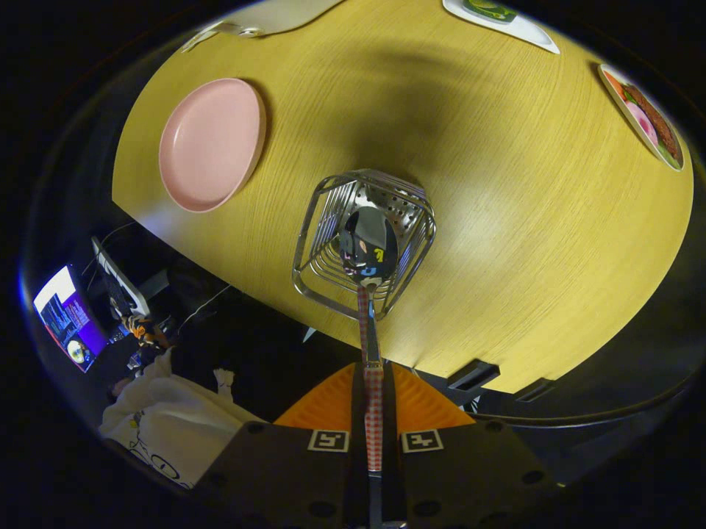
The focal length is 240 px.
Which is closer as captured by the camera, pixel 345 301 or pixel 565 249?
pixel 565 249

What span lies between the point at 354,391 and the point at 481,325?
0.209 meters

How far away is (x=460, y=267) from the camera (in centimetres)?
22.0

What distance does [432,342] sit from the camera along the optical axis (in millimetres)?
277

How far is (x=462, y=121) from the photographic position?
15.7cm

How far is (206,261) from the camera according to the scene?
34.8 cm

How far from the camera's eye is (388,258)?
0.155 meters

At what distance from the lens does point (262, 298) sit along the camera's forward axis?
341 millimetres

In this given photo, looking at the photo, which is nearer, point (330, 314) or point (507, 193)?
point (507, 193)

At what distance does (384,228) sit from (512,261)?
0.144 meters

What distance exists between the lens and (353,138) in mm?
195

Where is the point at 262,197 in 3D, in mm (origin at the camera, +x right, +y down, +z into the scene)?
(-106, -89, 255)

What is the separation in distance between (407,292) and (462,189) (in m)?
0.134

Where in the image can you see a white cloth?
(166,425)

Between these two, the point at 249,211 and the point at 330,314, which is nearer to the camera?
the point at 249,211

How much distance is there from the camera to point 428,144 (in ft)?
0.582

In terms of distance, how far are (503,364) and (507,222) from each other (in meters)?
0.238

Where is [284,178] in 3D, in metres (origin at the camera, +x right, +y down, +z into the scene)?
(-0.075, -0.105, 0.236)
